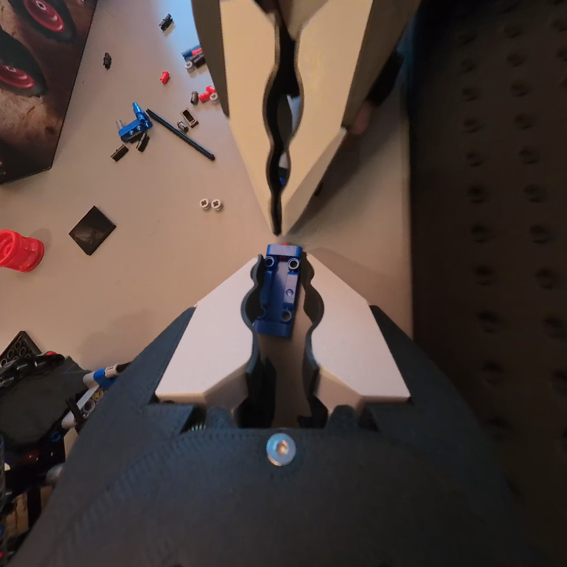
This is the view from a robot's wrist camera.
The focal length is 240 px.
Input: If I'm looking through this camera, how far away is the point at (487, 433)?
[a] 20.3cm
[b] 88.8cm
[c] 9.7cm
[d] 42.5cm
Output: c
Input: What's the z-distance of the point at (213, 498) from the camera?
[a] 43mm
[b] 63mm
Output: a
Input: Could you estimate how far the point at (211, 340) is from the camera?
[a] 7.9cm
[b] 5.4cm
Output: a
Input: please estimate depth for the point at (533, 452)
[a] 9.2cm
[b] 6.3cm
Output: a
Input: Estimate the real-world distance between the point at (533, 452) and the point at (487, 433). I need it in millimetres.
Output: 15mm
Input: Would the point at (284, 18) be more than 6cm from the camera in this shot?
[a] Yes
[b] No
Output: a
